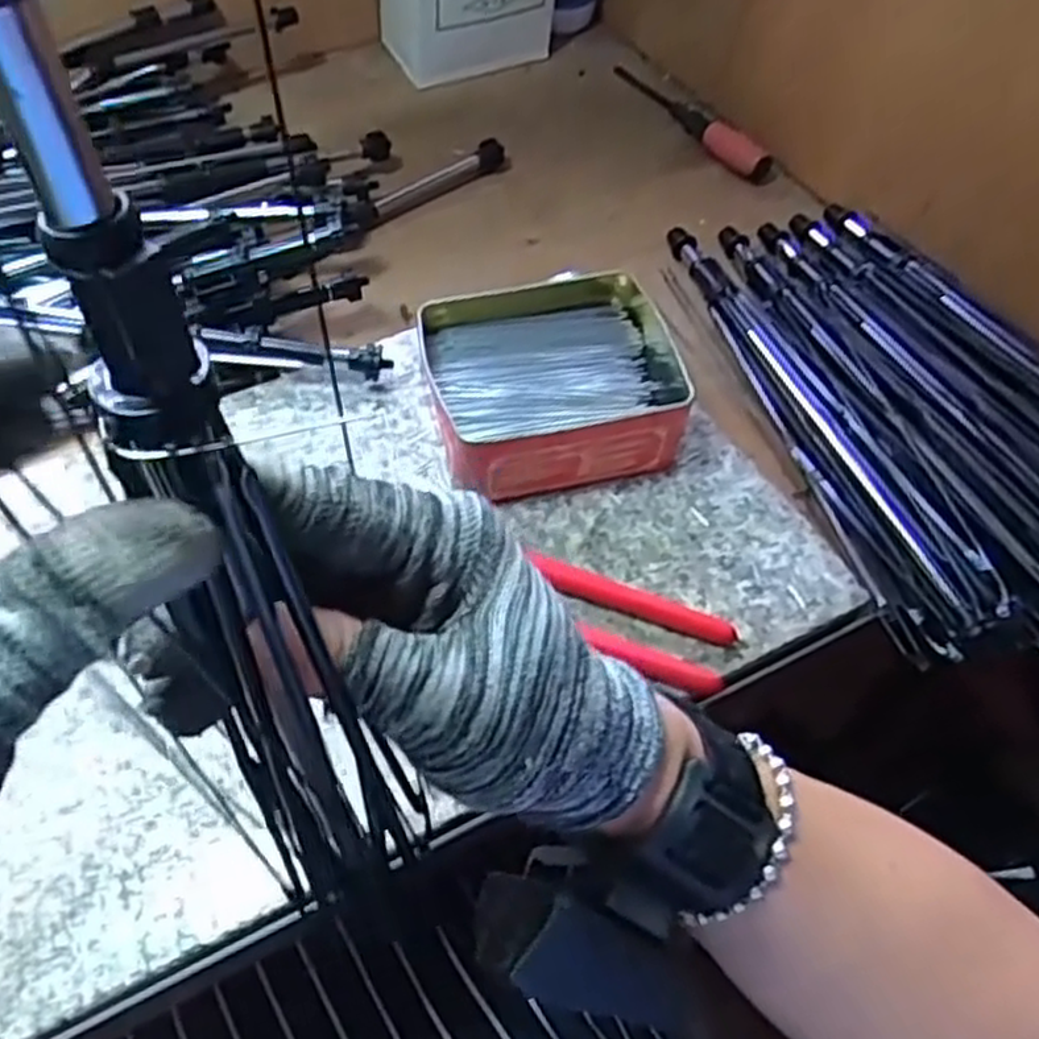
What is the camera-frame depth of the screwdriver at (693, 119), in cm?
67.4
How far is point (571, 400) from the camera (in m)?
0.452
